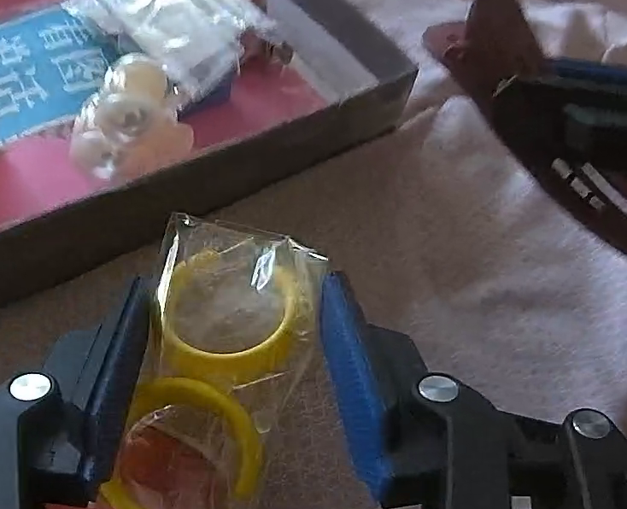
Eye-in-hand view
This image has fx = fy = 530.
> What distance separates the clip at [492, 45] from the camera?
11.7 cm
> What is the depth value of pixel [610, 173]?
11.1 cm
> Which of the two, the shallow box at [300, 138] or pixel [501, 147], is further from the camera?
pixel [501, 147]
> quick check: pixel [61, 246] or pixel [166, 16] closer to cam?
pixel [61, 246]
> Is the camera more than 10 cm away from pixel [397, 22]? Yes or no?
yes
